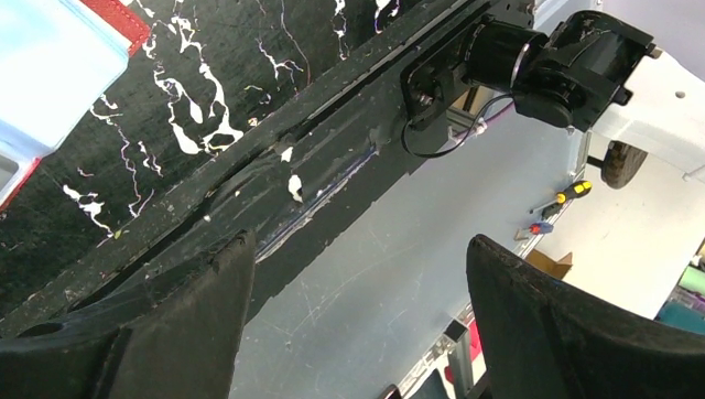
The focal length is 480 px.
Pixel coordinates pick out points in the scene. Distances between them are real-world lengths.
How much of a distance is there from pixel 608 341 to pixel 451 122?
17.57 inches

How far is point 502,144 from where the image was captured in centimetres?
61.0

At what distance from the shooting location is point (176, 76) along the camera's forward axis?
0.269 metres

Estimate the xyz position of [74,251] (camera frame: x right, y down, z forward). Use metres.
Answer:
(-0.158, 0.030, 0.275)

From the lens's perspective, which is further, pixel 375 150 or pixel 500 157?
pixel 500 157

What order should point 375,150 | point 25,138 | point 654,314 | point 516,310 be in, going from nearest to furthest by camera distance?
point 516,310
point 25,138
point 375,150
point 654,314

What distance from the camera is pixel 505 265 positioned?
0.111m

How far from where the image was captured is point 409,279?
0.595m

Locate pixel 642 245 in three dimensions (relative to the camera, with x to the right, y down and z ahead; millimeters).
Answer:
(1631, 256, 2613)

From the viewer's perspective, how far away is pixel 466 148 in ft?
1.791

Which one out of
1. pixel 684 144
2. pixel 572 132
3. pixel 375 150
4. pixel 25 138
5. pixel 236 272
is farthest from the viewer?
pixel 572 132

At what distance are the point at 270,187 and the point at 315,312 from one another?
6.65 inches

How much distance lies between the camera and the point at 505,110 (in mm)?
568

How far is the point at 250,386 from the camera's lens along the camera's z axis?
18.00 inches

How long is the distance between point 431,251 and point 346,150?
24.6 centimetres

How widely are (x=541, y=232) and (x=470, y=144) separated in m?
0.386

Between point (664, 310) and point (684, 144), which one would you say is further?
point (664, 310)

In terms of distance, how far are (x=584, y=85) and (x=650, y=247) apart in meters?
2.720

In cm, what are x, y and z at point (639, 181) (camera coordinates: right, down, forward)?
(176.0, -11.1, 284.1)

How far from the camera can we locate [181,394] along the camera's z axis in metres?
0.094

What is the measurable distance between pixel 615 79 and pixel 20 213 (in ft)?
1.302

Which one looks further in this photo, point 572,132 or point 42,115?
point 572,132

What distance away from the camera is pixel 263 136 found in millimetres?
335
